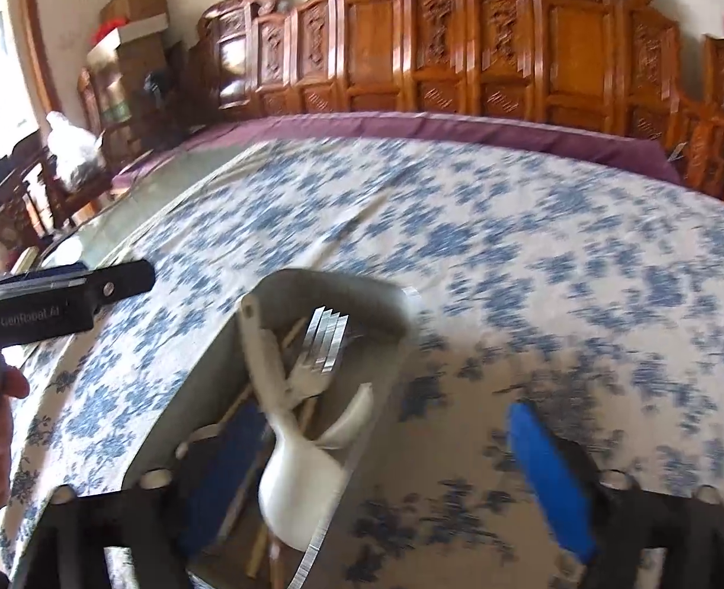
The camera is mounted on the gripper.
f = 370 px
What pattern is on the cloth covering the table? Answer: It has blue flowers printed on a pale background.
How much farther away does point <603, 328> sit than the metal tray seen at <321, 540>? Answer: 4.8 inches.
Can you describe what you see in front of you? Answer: A gray container holding pale utensils, including a fork and a large spoon, along with some thin sticks, sits on a table covered by a floral cloth. My two blue-tipped gripper fingers are at the bottom of the view, with one reaching over the container. Carved wooden furniture stands behind the table, and some boxes are stacked at the upper left.
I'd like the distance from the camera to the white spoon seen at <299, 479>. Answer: 6.6 inches.
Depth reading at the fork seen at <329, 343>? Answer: 9.2 inches.
